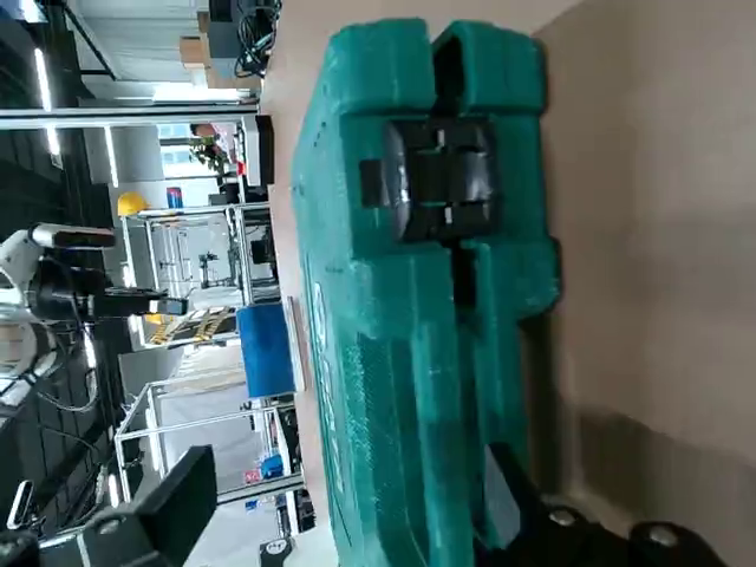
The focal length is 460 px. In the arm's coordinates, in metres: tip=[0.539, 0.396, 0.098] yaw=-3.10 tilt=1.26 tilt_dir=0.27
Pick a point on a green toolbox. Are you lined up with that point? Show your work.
Green toolbox: pixel (429, 251)
Going straight down, the gripper lands at: (583, 395)
Gap right in the picture ~ -0.026 m
Gap up in the picture ~ 0.059 m
Picture right, in the arm's axes = (cos(yaw), sin(yaw)) = (cos(-3.10), sin(-3.10)) = (-0.999, -0.042)
Picture up, in the arm's axes = (-sin(yaw), cos(yaw)) = (0.042, -0.999)
Move = gap right * picture right + gap up * picture up = -0.026 * (-0.999, -0.042) + 0.059 * (0.042, -0.999) = (0.028, -0.058) m
Target = tip + move = (0.539, 0.396) + (0.028, -0.058) = (0.567, 0.338) m
Distance to move = sqrt(0.028**2 + (-0.058)**2) = 0.064 m
Lined up (within 0.02 m)? 0.064 >= 0.02, so no
